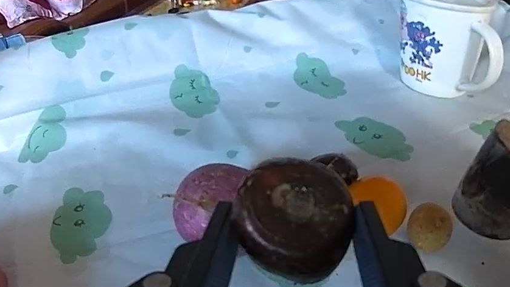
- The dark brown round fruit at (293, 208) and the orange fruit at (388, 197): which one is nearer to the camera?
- the dark brown round fruit
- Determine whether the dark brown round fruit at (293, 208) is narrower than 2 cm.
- no
